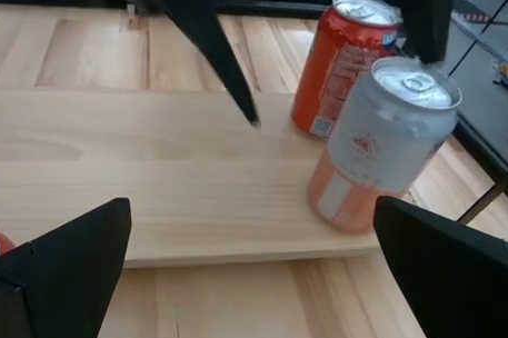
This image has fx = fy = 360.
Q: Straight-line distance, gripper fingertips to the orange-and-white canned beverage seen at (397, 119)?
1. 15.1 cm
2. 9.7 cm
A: 1. 15.1 cm
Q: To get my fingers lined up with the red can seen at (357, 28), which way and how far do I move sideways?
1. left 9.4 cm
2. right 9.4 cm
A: 2. right 9.4 cm
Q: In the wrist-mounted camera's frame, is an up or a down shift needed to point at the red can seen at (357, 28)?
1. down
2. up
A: 2. up
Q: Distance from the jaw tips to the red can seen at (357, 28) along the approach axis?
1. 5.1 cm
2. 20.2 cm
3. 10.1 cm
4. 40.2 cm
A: 2. 20.2 cm
